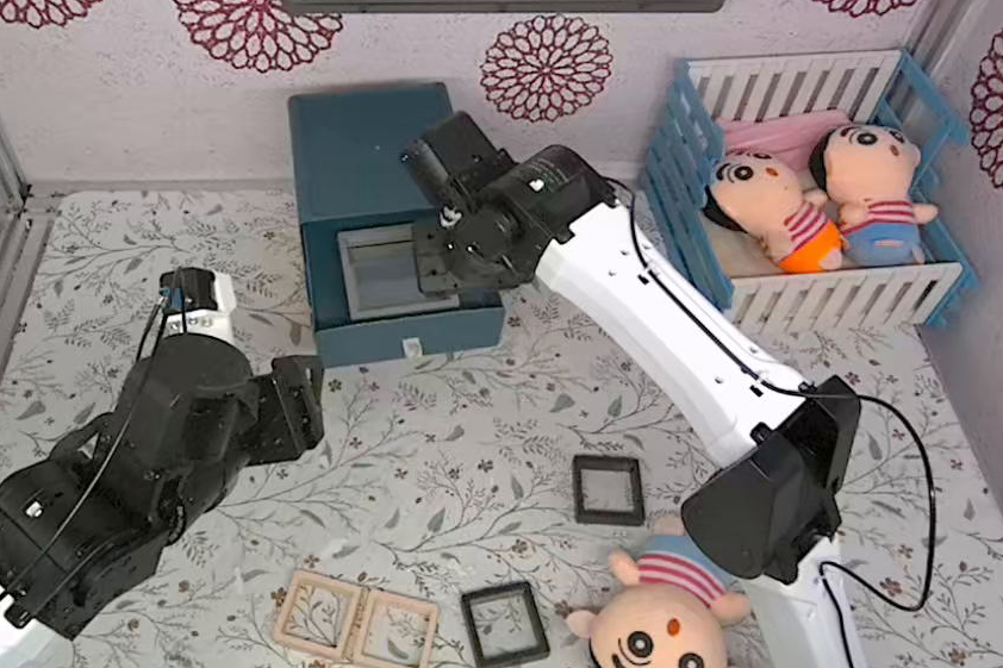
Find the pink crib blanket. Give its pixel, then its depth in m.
(799, 135), 1.154 m
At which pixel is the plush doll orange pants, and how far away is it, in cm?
(755, 197), 105.1 cm
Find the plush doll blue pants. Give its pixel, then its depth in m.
(867, 169), 1.039 m
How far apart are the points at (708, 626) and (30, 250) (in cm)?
94.0
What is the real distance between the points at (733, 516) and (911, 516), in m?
0.511
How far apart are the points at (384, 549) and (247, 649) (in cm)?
16.4
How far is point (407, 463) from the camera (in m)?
0.971
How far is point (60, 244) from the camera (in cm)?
118.5
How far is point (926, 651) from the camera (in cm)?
84.6
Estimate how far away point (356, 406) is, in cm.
101.9
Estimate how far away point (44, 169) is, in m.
1.265
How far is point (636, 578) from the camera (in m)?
0.843
